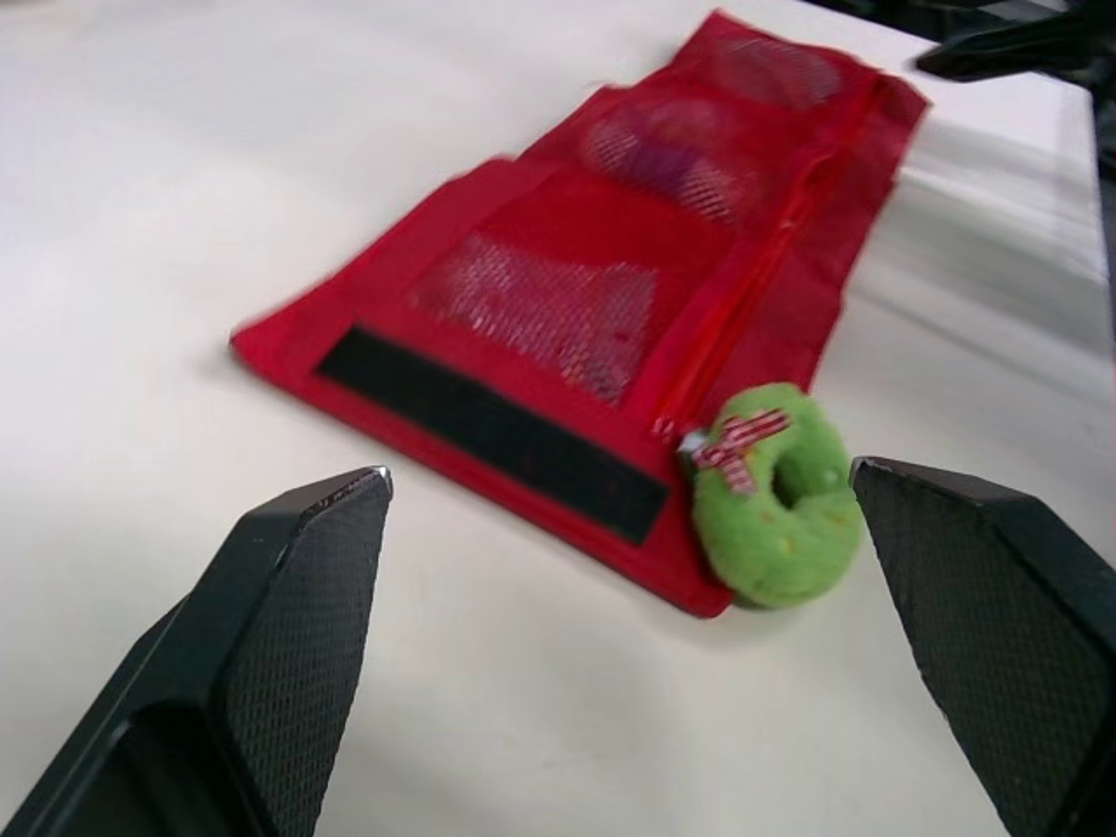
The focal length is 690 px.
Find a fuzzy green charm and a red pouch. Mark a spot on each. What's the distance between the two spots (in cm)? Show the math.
Fuzzy green charm: pixel (780, 541), depth ≈ 17.6 cm
Red pouch: pixel (564, 313), depth ≈ 24.7 cm
Offset across the image ≈ 8.9 cm
Depth offset = 24.7 - 17.6 = 7.1 cm
Distance = √(offset across the image² + depth offset²) = √(8.9² + 7.1²) = 11.4 cm
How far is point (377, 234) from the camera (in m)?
0.267
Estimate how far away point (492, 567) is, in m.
0.182
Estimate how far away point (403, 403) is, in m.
0.205
